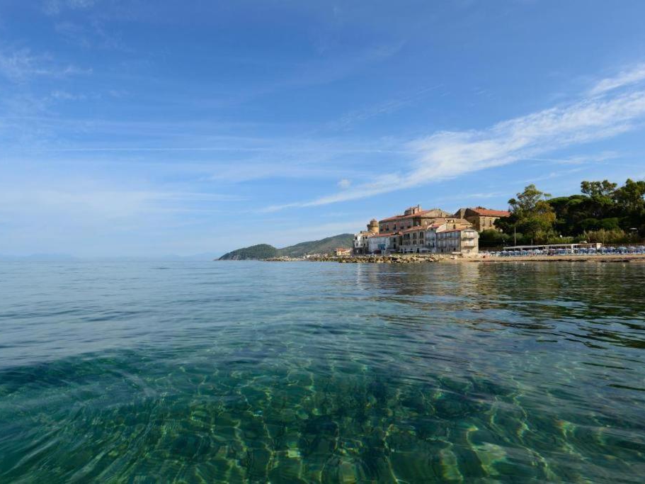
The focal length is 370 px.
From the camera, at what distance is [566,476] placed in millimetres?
4724

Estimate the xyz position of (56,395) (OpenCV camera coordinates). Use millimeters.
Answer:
(-5328, 3079, 7212)

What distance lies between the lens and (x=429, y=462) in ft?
16.3

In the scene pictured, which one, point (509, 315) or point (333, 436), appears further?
point (509, 315)

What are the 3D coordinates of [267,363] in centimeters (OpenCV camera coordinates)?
(-138, 307, 921)

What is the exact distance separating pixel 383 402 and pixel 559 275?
42.6 meters

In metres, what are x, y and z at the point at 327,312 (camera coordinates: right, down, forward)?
(0.21, 3.39, 17.73)

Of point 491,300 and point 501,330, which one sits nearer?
point 501,330

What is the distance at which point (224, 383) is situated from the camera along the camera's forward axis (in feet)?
25.7

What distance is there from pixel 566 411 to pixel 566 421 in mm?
424

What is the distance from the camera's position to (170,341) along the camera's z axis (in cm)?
1163

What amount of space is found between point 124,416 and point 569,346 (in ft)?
36.5

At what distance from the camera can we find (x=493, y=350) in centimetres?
1018

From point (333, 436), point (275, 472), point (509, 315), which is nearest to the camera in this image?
point (275, 472)

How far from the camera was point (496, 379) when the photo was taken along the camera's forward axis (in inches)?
313

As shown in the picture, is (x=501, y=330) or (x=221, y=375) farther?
(x=501, y=330)

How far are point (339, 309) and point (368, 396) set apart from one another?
11.6m

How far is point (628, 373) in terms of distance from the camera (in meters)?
8.34

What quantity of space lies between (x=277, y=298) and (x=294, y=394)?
16636mm

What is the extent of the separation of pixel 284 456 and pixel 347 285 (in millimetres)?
28791

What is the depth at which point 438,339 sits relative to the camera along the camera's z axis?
11602 mm

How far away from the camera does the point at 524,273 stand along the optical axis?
47.1m

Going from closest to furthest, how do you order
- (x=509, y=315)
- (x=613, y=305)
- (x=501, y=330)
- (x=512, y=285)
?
(x=501, y=330) < (x=509, y=315) < (x=613, y=305) < (x=512, y=285)
